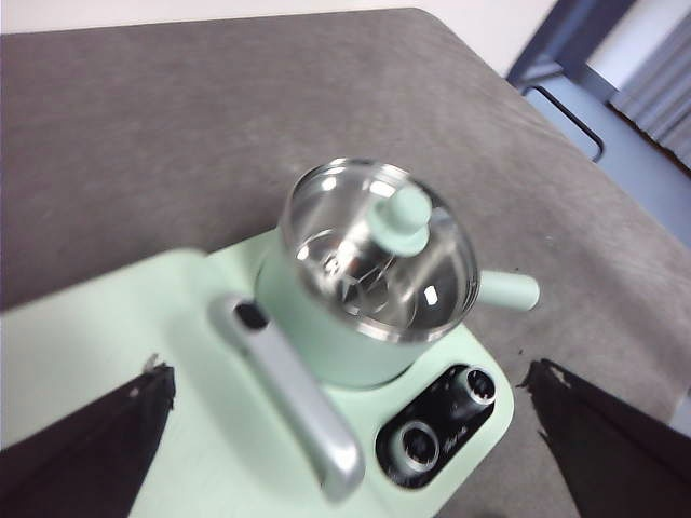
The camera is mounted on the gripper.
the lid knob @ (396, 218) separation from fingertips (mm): 218
